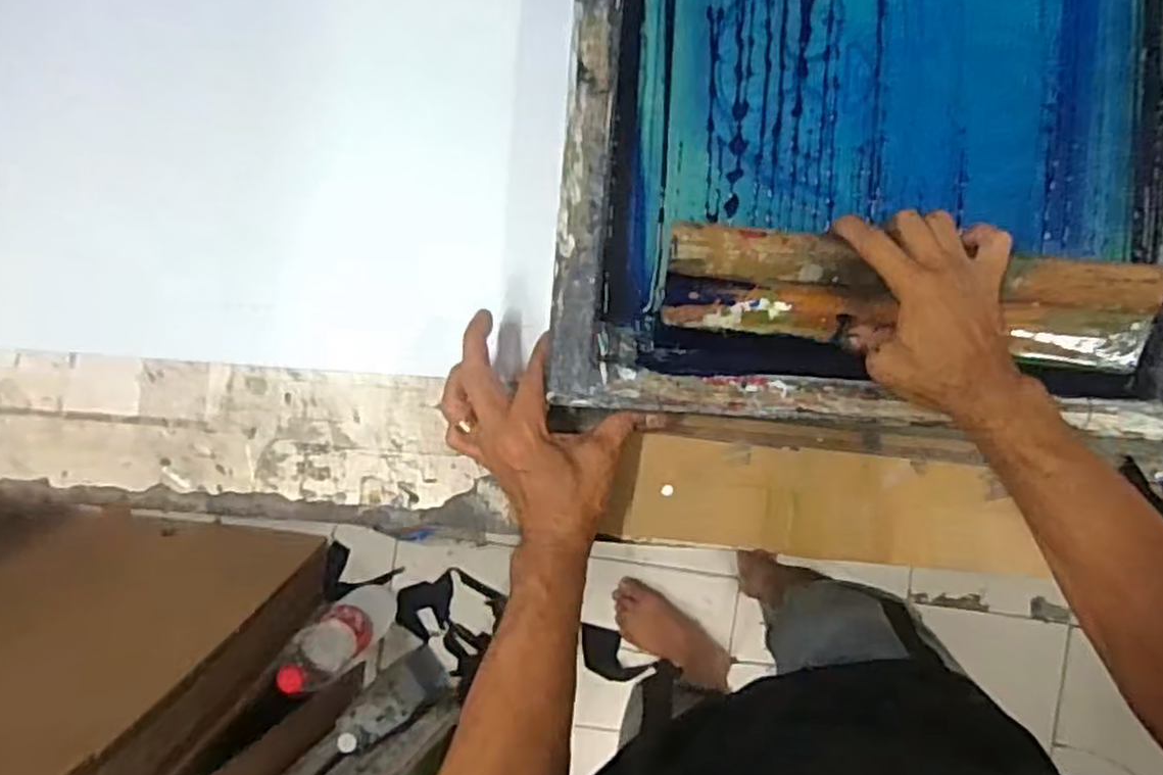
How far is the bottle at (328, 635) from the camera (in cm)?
116.9
